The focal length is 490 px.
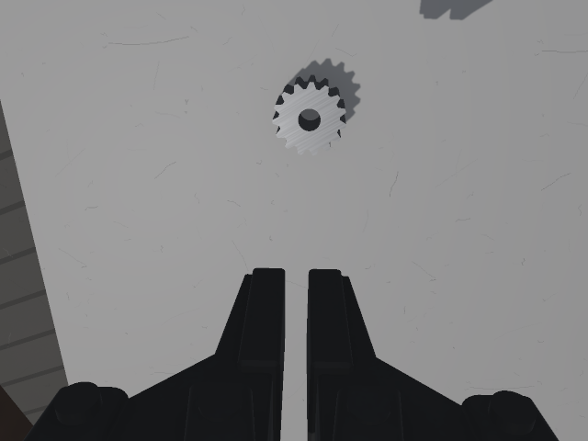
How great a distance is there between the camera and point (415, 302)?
0.758 ft

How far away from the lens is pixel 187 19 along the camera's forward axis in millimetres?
184

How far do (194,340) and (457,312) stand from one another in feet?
0.43

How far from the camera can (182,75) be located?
193 millimetres

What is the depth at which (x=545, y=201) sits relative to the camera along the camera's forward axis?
20.6 centimetres

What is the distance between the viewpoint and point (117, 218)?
221mm

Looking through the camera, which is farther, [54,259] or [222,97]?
[54,259]

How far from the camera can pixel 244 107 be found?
0.645 ft

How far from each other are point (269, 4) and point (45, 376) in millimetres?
222

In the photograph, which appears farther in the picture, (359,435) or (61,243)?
(61,243)

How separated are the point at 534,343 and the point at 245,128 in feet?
0.56

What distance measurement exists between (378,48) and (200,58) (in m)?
0.07

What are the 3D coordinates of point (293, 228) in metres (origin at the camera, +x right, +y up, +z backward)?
(0.000, -0.003, -0.218)

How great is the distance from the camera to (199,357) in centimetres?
25.2

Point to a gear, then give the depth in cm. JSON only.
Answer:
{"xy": [305, 128], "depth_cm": 18.5}

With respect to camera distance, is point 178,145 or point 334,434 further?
point 178,145

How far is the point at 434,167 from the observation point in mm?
203

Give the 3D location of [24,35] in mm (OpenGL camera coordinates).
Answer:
(-104, 71, -189)
